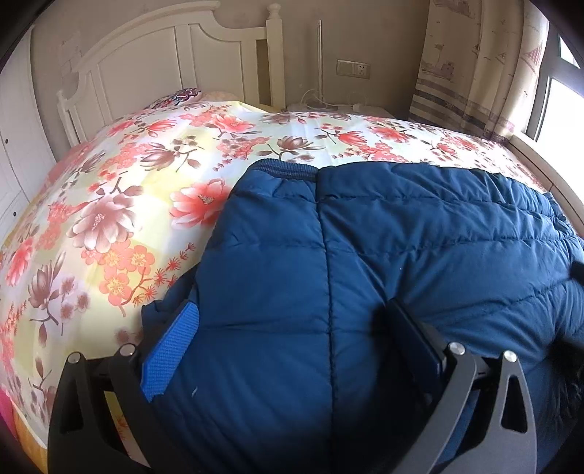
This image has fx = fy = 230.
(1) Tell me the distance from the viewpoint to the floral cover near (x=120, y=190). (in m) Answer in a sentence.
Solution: The depth is 0.187 m.
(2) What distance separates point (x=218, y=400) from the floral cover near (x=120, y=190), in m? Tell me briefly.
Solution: Around 0.223 m.
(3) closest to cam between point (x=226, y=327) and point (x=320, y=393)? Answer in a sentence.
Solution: The nearer one is point (x=320, y=393).
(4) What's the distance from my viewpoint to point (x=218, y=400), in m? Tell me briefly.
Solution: Looks like 0.086 m.
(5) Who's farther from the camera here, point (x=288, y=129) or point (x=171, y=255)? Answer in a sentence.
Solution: That would be point (x=288, y=129).
